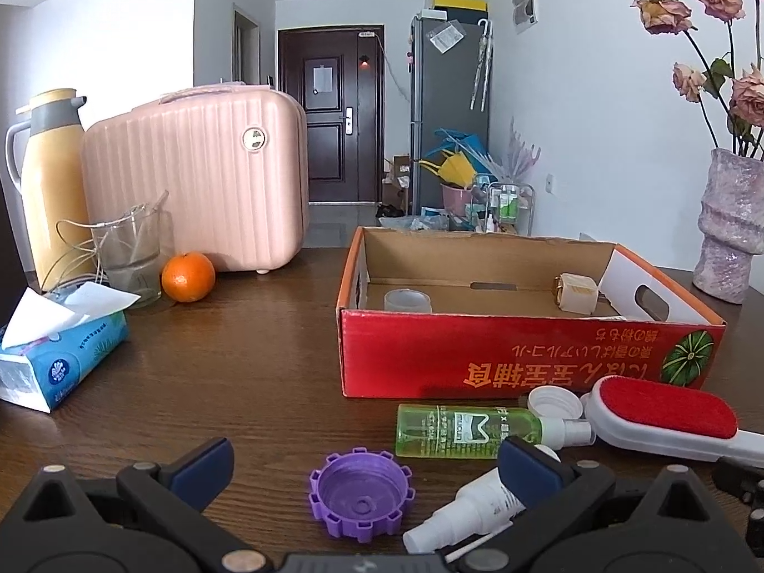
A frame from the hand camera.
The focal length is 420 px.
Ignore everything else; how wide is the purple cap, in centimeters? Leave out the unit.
5.3

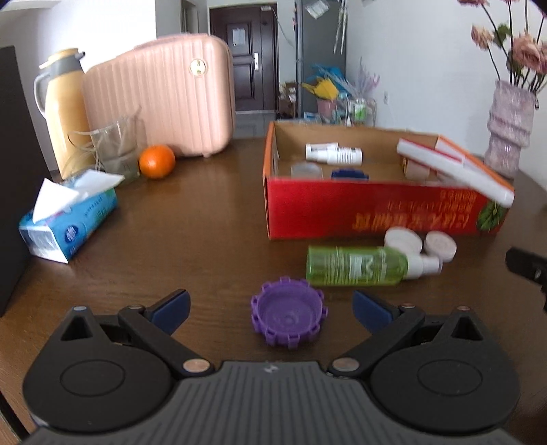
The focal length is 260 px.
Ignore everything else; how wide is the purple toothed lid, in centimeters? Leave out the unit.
5.3

